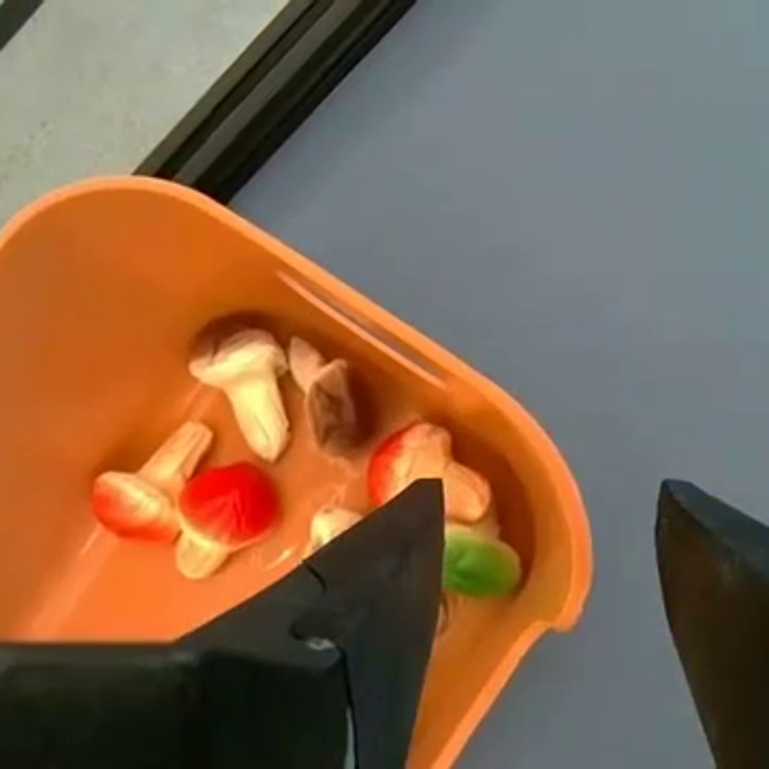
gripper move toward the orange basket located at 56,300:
11.3 cm left, 2.1 cm up, 6.2 cm forward
